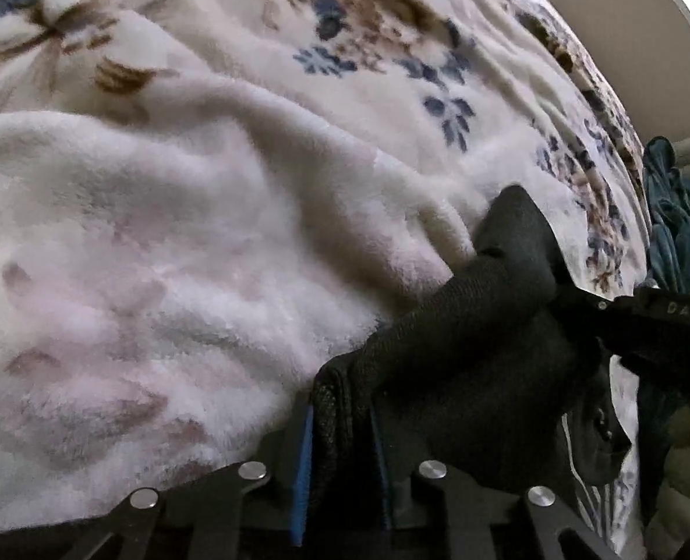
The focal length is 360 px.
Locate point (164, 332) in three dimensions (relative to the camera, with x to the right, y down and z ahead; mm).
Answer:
(-55, 15, 98)

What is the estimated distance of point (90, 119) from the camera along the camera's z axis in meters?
0.089

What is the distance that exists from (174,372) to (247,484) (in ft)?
0.155

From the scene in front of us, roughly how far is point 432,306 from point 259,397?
76mm

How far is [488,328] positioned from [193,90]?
15.7 centimetres

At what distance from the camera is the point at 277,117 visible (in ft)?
0.408

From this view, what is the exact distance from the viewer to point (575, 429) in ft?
0.695

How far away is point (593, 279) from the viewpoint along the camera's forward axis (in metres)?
0.301

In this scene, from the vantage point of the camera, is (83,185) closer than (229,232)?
Yes

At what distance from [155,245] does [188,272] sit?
1.4 centimetres

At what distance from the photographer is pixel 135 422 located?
0.287ft

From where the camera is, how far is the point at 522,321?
6.90 inches

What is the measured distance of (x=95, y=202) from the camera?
0.290 ft

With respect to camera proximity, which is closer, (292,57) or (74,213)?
(74,213)

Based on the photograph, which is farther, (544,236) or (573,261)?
(573,261)

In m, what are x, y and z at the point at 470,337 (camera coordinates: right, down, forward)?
(0.055, 0.024, 0.146)

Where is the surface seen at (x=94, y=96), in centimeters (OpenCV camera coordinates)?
(-8.6, -6.6, 8.9)

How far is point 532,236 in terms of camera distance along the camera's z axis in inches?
7.76

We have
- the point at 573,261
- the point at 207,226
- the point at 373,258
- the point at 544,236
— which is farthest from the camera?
the point at 573,261

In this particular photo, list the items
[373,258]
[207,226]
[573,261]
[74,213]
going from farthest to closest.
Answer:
[573,261] → [373,258] → [207,226] → [74,213]

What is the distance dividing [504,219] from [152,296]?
7.19 inches

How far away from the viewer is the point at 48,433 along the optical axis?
0.227 feet

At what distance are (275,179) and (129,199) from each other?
0.172ft
